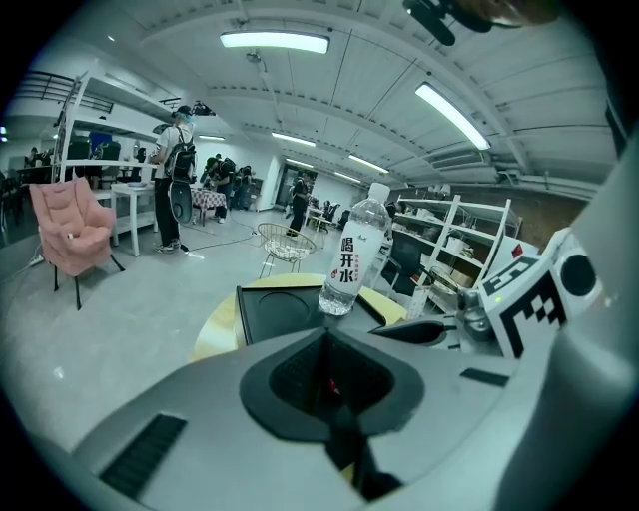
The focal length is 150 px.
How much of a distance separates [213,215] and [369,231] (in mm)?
4280

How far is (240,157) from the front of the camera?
4257mm

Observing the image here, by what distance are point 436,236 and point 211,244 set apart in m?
4.132

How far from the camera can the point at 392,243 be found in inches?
71.57

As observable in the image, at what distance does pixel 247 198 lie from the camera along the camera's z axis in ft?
15.473

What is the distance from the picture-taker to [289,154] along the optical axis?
15.236 ft

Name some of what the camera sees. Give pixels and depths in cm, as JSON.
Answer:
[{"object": "box", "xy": [269, 305], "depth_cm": 22.0}]

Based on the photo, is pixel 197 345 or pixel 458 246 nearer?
pixel 197 345

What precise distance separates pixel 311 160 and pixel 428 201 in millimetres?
3912

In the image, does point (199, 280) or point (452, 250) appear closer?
point (199, 280)

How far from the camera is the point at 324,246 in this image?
374.0 cm

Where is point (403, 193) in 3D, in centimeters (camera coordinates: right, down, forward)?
(257.3, -186.1, 418.2)

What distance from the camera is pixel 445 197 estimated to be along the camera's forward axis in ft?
8.321

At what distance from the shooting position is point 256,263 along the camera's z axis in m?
2.009

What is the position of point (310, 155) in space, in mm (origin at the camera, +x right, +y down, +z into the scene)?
(-393, -3365, 4653)

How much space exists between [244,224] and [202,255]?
1914mm

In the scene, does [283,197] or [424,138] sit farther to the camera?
[283,197]

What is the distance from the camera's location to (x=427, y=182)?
3546 millimetres
